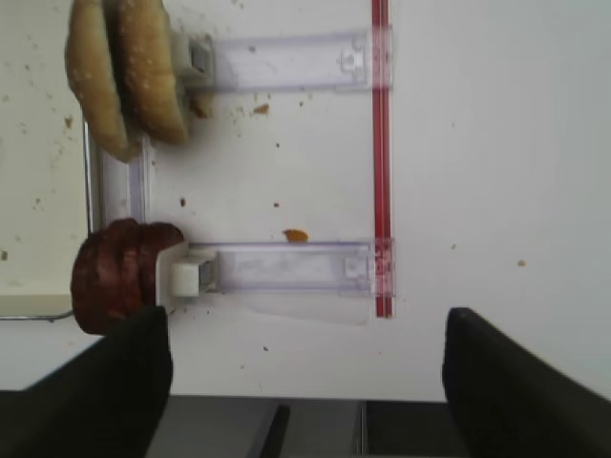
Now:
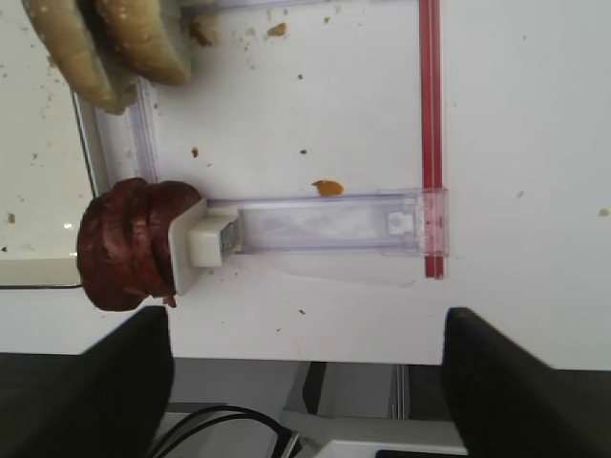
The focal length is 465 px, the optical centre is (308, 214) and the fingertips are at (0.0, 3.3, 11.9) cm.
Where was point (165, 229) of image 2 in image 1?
[153, 259]
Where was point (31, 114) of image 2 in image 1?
[42, 164]
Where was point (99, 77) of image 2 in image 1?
[119, 129]
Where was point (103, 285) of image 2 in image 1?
[90, 307]
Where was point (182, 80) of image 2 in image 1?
[182, 140]
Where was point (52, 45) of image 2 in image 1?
[87, 103]
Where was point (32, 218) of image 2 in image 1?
[26, 257]
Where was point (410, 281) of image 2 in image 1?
[363, 320]
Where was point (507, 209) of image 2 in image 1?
[443, 258]
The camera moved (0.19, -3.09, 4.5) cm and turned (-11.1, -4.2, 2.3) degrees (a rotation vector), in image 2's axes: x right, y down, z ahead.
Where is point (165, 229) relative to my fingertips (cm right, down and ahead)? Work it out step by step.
In image 1: (153, 259)
Lens distortion: small
With the camera's turn undone = (153, 259) rotated by (11.1, 4.2, -2.3) degrees = (190, 174)
Shift in y = 174 − 229 = -55 px
Pixels from centre = 174 − 214 = -40 px
Depth = (focal length × move down − pixels from centre × move ahead) ÷ shift = (465 × (-3.09) − (-40) × 4.5) ÷ (-55) = (-1436.85 − (-180)) ÷ (-55) = -1256.85 ÷ (-55) = 22.9 cm
Right of the camera = (x − centre x) × depth ÷ focal length = (165 − 308) × 22.9 ÷ 465 = -7.0 cm
Down from the camera = (y − centre y) × depth ÷ focal length = (229 − 214) × 22.9 ÷ 465 = 0.7 cm
From the fingertips = (right, down, depth) − fingertips = (-7.0, 0.7, 22.9) − (0.0, 3.3, 11.9) = (-7.0, -2.6, 11.0) cm
Is that point where the fingertips would close? no
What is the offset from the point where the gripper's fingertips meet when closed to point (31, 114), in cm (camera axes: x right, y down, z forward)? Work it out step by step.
In image 1: (42, 164)
Lens distortion: small
With the camera's turn undone = (42, 164) rotated by (11.1, 4.2, -2.3) degrees = (73, 84)
Shift in x = 73 − 31 = 42 px
Pixels from centre = 73 − 308 = -235 px
Depth = (focal length × move right − pixels from centre × move ahead) ÷ shift = (465 × 0.19 − (-235) × 4.5) ÷ 42 = (88.35 − (-1057.5)) ÷ 42 = 1145.85 ÷ 42 = 27.3 cm
Right of the camera ≈ -16.0 cm
Down from the camera ≈ -5.9 cm
From the fingertips = (right, down, depth) − fingertips = (-16.0, -5.9, 27.3) − (0.0, 3.3, 11.9) = (-16.0, -9.2, 15.4) cm
Is that point where the fingertips would close? no
